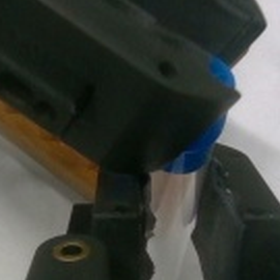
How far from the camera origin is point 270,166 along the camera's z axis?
25.9cm

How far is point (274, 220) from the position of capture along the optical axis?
75 millimetres

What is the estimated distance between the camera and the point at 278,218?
0.246ft

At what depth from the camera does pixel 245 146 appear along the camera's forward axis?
0.880 feet

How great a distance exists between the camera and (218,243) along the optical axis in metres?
0.085

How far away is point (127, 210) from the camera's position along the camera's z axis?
0.075 meters

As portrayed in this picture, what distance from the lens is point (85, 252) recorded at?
0.069 metres
